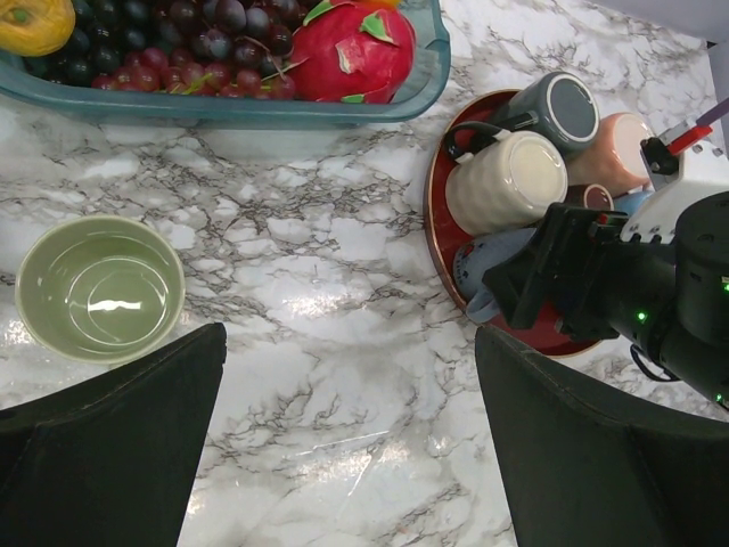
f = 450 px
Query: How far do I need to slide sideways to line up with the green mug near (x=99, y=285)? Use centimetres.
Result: 19.1 cm left
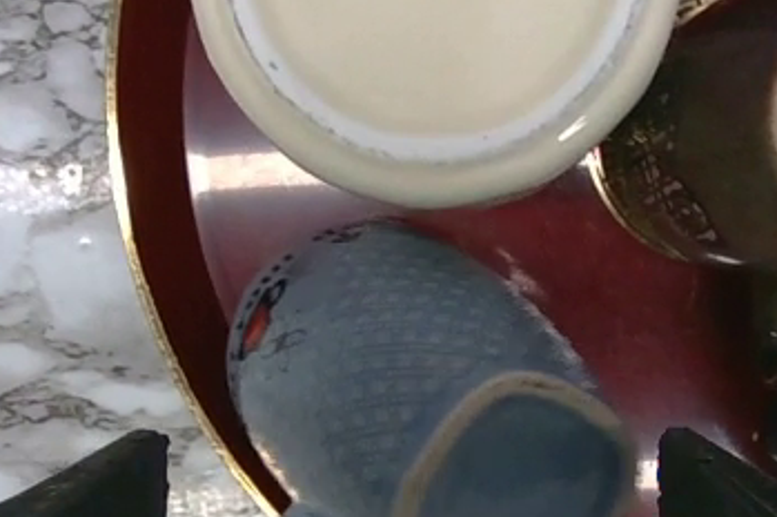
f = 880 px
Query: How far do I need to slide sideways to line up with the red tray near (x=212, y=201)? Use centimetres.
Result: 5.4 cm left
